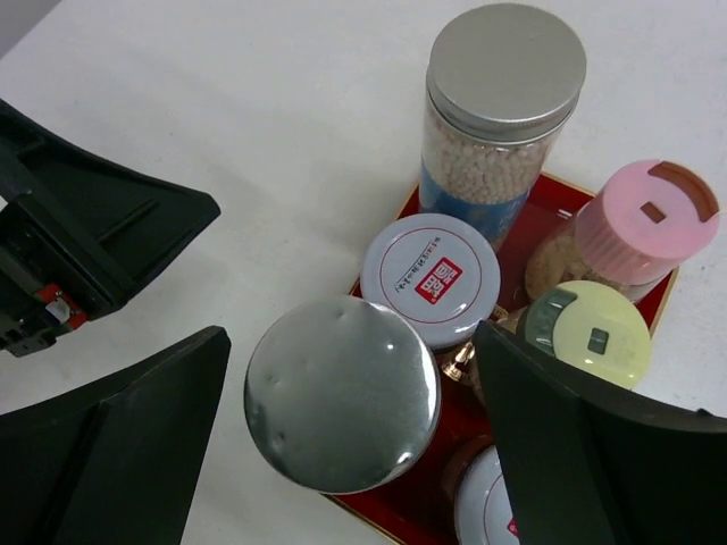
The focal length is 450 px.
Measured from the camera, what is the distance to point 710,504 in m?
0.053

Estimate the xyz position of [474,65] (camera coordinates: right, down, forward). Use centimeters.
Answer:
(4.1, -7.9, 16.6)

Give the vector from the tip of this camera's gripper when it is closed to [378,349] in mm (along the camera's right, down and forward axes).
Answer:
(9, 1, -24)

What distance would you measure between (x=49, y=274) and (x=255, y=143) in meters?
0.211

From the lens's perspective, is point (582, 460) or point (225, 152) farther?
point (225, 152)

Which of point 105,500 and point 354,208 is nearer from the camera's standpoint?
point 105,500

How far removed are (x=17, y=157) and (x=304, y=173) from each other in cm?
19.6

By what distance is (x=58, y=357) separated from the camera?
30.3 centimetres

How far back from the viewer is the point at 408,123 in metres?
0.342

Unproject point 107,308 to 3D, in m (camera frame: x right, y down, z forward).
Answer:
(-0.098, 0.012, 0.168)

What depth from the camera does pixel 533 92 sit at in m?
0.160

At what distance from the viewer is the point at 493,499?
16.5 centimetres

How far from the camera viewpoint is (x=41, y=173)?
0.171 m

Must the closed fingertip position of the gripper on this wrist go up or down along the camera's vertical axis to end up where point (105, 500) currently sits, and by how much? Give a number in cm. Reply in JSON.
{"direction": "down", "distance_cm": 2.1}

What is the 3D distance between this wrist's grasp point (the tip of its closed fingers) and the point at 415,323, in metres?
0.050

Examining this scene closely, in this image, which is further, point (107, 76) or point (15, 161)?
point (107, 76)

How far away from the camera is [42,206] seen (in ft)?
0.504

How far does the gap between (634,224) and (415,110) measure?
20.8 centimetres

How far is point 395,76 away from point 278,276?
18.9cm

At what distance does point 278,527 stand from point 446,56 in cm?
25.8

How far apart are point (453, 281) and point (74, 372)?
0.264 meters

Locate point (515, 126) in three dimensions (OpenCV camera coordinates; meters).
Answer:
(0.054, -0.054, 0.160)

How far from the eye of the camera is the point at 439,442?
26.3 cm

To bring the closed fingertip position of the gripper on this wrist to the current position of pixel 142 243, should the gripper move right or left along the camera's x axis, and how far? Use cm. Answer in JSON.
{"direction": "left", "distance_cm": 9.2}

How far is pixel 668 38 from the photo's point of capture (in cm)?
35.0

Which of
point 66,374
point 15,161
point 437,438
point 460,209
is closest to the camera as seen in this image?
point 15,161

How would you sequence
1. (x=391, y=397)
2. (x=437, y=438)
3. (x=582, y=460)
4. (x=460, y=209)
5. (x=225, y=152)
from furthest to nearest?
(x=225, y=152) > (x=437, y=438) > (x=460, y=209) > (x=391, y=397) > (x=582, y=460)
